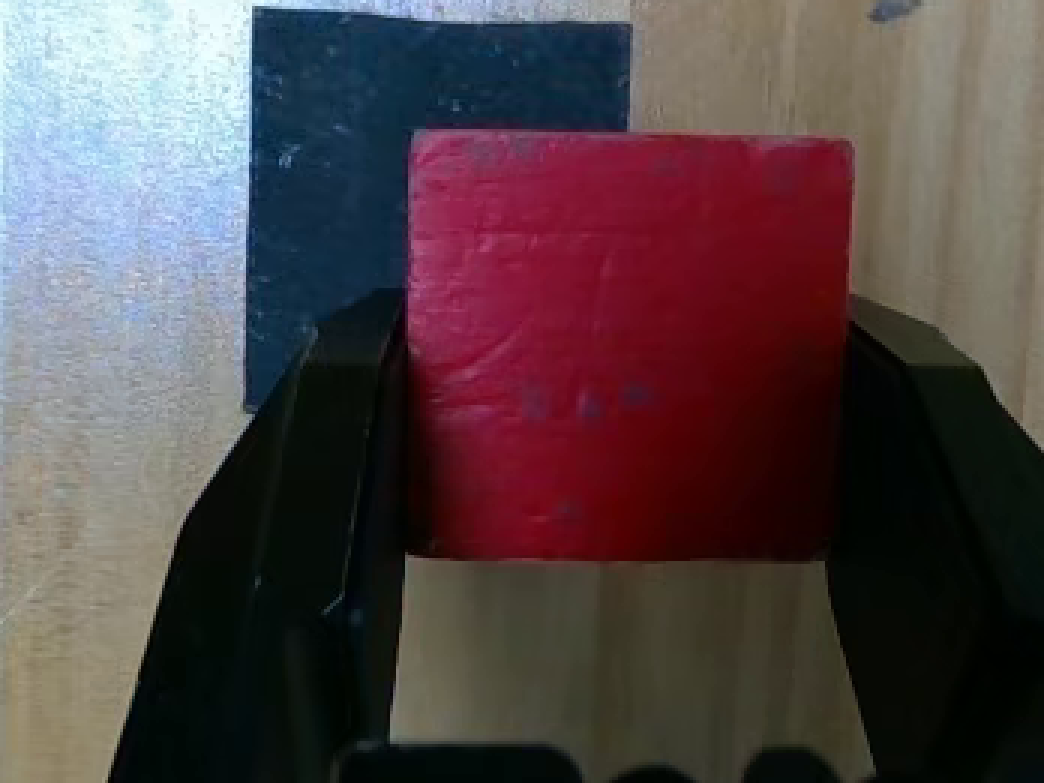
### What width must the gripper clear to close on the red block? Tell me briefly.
Close to 4.3cm.

